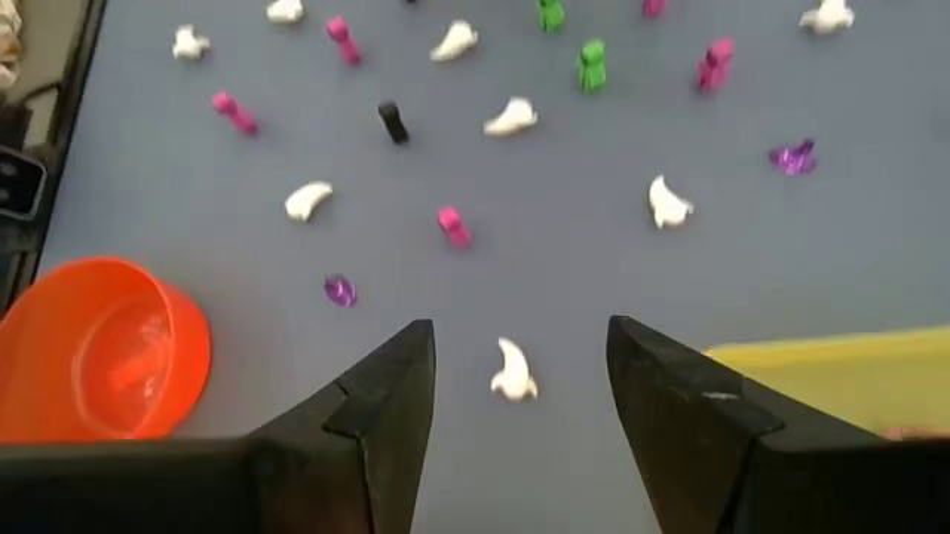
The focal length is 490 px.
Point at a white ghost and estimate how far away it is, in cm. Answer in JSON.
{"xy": [511, 370], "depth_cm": 26.3}
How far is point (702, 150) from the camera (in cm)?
28.7
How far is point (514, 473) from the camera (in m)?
0.257
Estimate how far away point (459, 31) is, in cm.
32.4
